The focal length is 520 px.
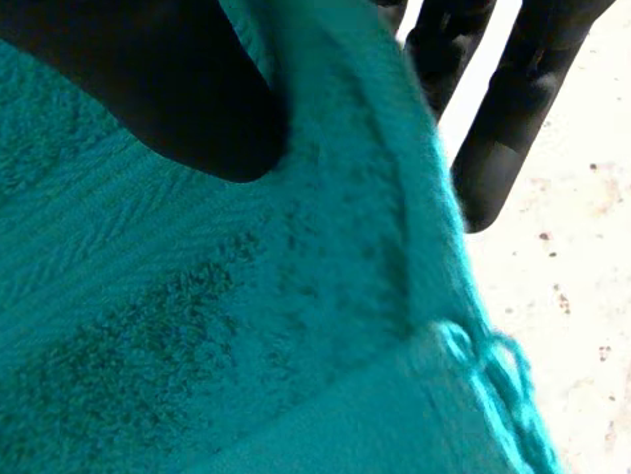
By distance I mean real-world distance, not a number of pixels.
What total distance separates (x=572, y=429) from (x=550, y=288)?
15.4 centimetres

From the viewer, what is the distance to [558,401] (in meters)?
0.583

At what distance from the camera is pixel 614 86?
2.276 ft

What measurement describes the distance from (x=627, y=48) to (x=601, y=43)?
0.045 m

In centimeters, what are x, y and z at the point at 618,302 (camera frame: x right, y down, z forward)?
(36.2, 7.7, 62.8)

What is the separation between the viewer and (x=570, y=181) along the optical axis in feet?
2.112

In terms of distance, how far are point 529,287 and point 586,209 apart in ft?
0.441

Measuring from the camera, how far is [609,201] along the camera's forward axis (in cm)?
65.3

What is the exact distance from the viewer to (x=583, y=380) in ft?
1.955

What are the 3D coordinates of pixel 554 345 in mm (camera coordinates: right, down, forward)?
(270, 122, 594)

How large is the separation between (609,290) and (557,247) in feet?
0.272

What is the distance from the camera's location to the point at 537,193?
0.626 meters

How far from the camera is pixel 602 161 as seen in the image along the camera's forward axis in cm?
66.3

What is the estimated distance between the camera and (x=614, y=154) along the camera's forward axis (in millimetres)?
671

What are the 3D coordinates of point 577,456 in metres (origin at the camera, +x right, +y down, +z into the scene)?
(0.285, 0.238, 0.576)

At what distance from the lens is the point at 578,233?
0.631 m
